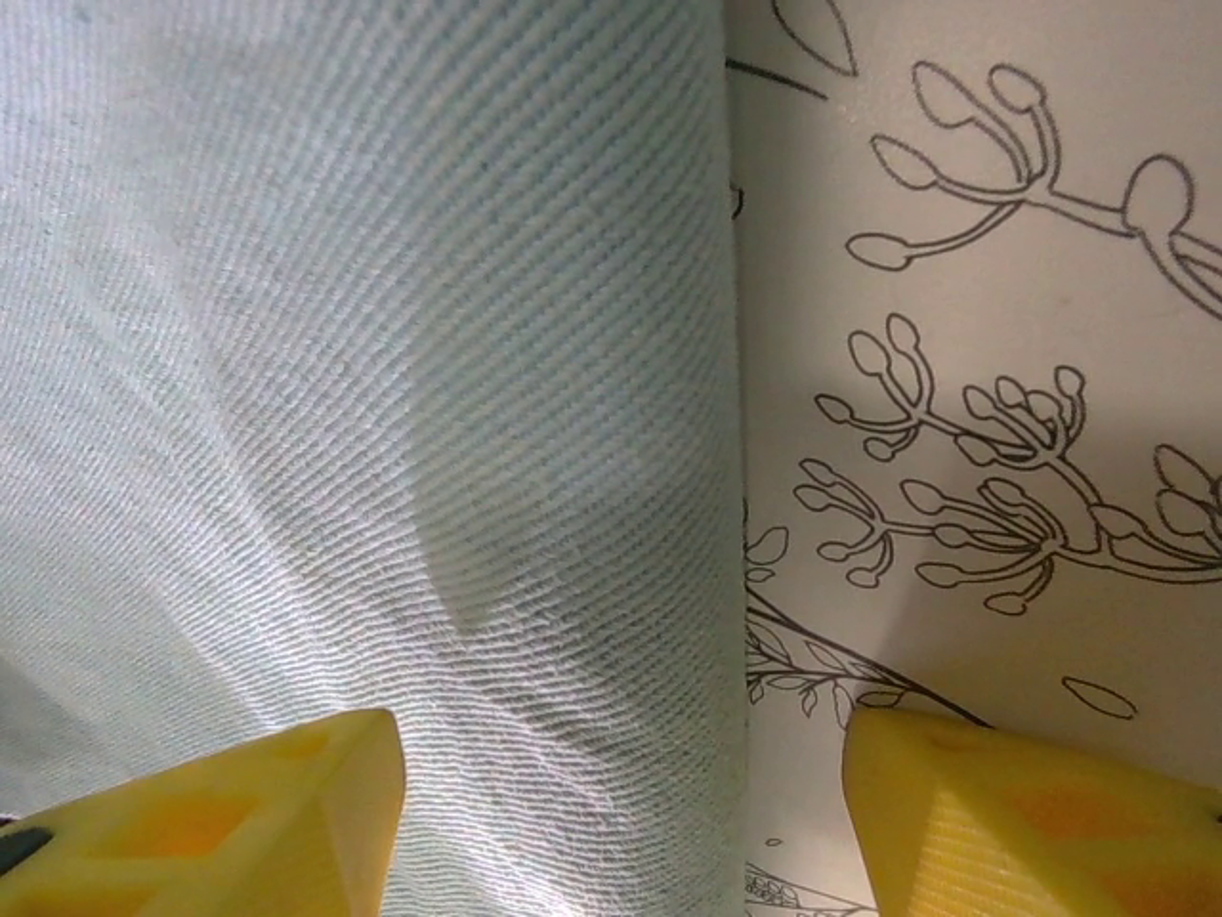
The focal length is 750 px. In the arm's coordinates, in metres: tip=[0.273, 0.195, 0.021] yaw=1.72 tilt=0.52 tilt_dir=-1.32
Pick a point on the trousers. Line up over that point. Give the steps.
Trousers: at (382, 383)
Going straight down, the gripper lands at: (626, 742)
Gap right in the picture ≈ -0.022 m
Gap up in the picture ≈ 0.047 m
Picture right, in the arm's axes = (cos(yaw), sin(yaw)) = (cos(1.72), sin(1.72)) = (-0.149, 0.989)
Picture up, in the arm's axes = (-sin(yaw), cos(yaw)) = (-0.989, -0.149)
Move = gap right × picture right + gap up × picture up = -0.022 × (-0.149, 0.989) + 0.047 × (-0.989, -0.149) = (-0.043, -0.029) m
Target = tip + move = (0.273, 0.195) + (-0.043, -0.029) = (0.230, 0.166) m
Distance to move = √((-0.043)² + (-0.029)²) = 0.052 m
Already lined up (within 0.02 m)? 0.052 ≥ 0.02, so no
